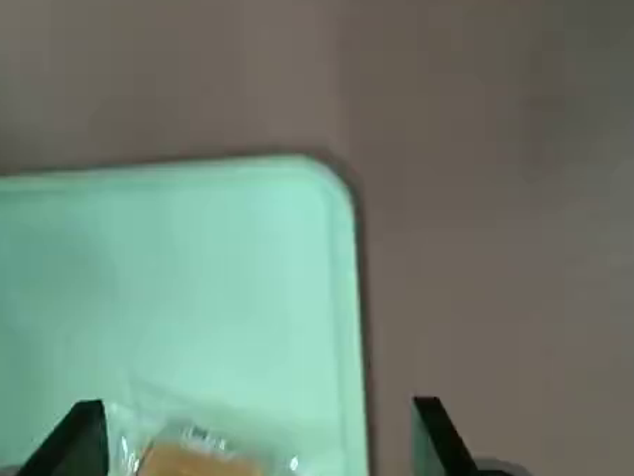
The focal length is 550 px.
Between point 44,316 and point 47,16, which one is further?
point 44,316

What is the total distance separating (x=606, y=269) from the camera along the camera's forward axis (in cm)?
31.4

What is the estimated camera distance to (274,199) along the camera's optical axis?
294 millimetres

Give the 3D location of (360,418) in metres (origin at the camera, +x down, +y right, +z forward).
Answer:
(0.104, 0.025, 0.322)

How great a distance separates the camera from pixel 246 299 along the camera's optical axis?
1.009 feet

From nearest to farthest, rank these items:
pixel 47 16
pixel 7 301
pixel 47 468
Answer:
pixel 47 468 → pixel 47 16 → pixel 7 301

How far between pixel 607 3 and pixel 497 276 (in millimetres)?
154

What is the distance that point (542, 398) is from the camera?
33.0cm

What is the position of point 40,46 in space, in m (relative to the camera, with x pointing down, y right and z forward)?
(-0.102, -0.147, 0.280)

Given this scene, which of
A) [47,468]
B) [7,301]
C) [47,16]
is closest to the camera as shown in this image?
[47,468]

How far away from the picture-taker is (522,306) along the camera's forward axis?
0.32 m

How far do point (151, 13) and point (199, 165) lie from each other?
0.08 m

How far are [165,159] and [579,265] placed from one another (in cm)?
23.7

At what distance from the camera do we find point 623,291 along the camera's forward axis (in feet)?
1.04

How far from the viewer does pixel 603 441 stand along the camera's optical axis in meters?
0.34

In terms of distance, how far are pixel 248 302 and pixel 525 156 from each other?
0.560 ft

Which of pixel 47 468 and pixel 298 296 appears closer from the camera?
pixel 47 468

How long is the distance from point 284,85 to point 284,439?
203mm

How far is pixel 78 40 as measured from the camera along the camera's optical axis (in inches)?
11.02

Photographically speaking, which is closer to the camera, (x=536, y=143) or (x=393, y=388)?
(x=536, y=143)

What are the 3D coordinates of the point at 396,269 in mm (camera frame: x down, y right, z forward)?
(18, 44, 311)

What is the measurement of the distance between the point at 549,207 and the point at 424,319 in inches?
3.63

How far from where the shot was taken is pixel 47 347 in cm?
31.6
